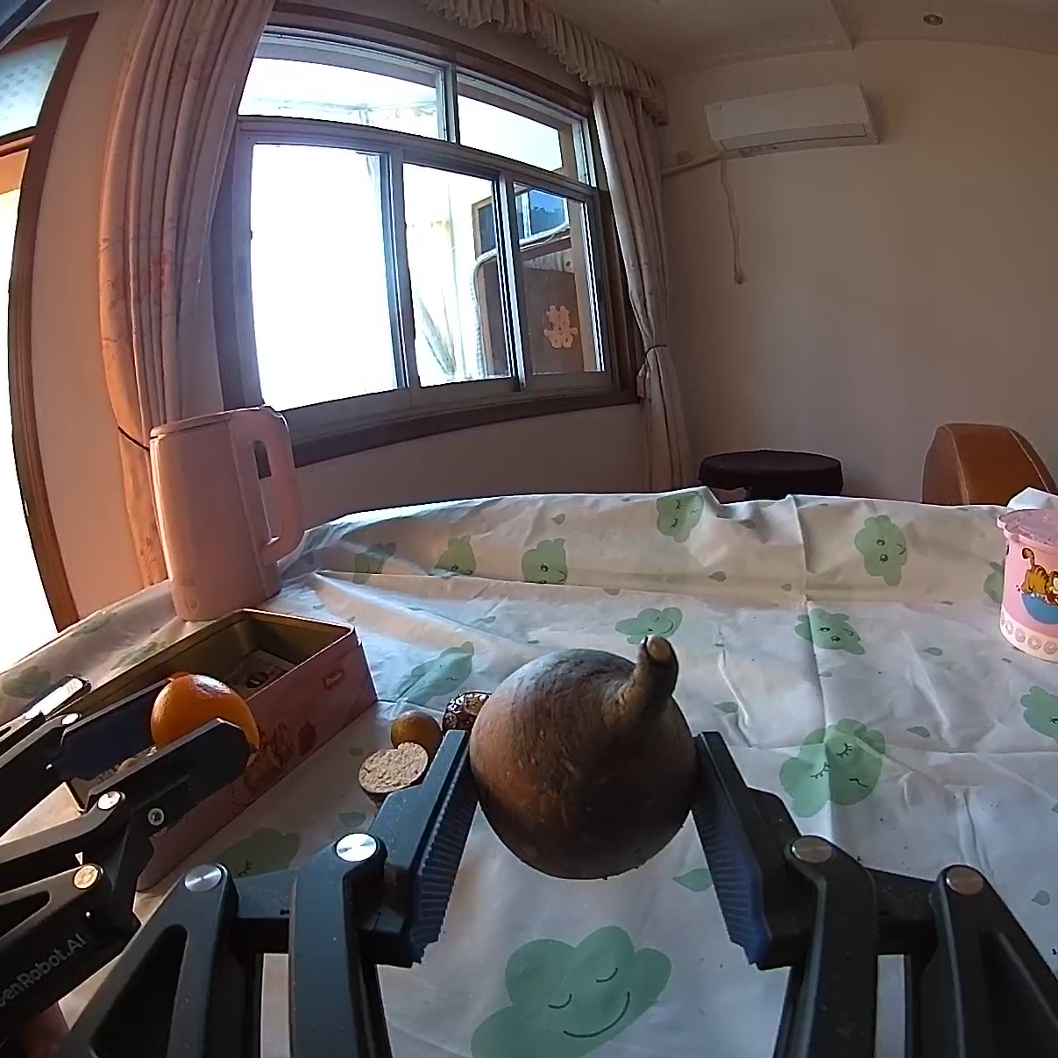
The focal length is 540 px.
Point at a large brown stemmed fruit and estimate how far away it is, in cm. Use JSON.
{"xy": [580, 749], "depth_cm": 9.2}
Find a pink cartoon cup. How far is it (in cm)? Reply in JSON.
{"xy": [1038, 575], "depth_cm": 25.0}
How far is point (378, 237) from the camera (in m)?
1.31
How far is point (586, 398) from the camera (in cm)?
208.2
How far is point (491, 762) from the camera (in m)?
0.10
